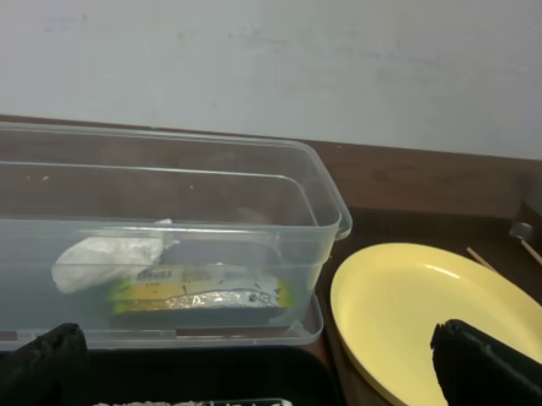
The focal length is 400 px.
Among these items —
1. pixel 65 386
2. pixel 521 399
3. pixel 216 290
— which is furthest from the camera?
pixel 216 290

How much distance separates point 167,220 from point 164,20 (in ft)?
0.968

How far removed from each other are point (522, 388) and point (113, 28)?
575mm

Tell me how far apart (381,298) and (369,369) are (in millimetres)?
83

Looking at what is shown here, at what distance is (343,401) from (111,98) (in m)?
0.495

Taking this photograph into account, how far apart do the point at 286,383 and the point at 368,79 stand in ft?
1.516

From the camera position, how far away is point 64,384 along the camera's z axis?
86 millimetres

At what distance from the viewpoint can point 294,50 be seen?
556mm

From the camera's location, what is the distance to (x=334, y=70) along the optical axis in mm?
576

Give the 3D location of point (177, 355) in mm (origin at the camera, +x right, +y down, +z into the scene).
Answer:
(-63, 103, 266)

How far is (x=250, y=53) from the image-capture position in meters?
0.551

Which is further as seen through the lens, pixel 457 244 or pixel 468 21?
pixel 468 21

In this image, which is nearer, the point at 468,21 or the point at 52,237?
the point at 52,237

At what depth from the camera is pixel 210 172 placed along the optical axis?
35.3cm

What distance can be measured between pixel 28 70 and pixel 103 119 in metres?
0.113

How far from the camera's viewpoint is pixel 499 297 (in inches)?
14.17

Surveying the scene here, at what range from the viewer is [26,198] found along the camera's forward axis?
34.2cm

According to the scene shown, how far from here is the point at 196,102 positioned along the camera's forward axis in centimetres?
57.9

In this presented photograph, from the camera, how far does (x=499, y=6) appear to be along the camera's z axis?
0.557 meters

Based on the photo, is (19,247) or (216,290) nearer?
(19,247)

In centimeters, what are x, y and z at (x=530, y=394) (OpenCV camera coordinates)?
(4.0, 3.0, 6.3)

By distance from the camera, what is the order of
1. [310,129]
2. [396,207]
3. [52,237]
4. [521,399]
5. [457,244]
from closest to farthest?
1. [521,399]
2. [52,237]
3. [457,244]
4. [396,207]
5. [310,129]

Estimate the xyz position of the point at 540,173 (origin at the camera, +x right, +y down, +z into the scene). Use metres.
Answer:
(0.433, -0.047, 0.652)
